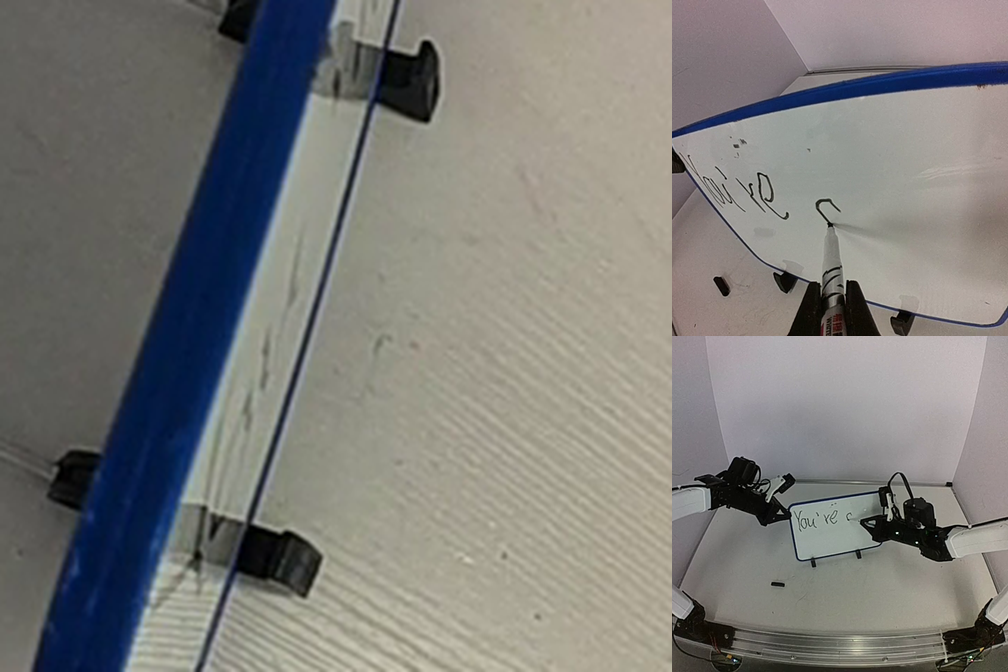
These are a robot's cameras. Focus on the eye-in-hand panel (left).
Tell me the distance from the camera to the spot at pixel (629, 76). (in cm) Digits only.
38.5
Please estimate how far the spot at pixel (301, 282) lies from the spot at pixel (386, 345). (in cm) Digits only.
3.2
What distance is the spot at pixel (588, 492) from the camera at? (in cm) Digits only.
33.4
